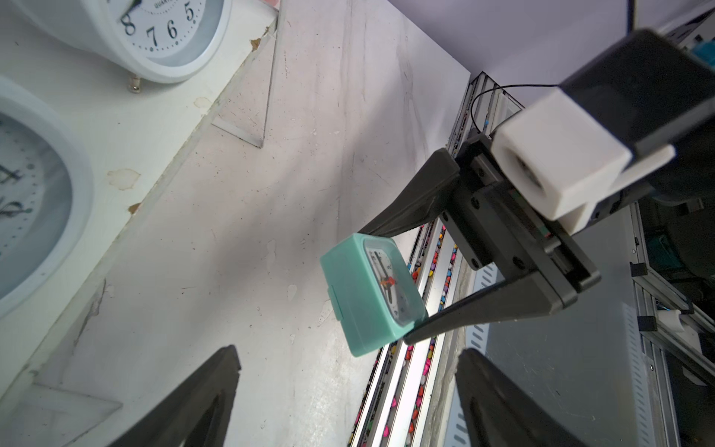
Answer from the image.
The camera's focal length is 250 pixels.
How far from the camera would you say point <142, 142> is in inches?
Answer:
5.1 in.
What's the distance from my viewpoint to point <167, 390> in inches?
Answer:
8.7 in.
What's the extra depth of point <85, 320> beyond point <199, 405> in inches?
Answer:
5.8 in.
What's the 3D distance point <199, 405> to point <85, 320> in inches?
Answer:
9.5 in.
Please compute the straight-line distance between point <393, 317> and point <142, 142>. I need it in inches.
Answer:
6.1 in.
Please tell me the depth of point <72, 408> as seen from the camera. I need it in inches.
Answer:
7.8 in.
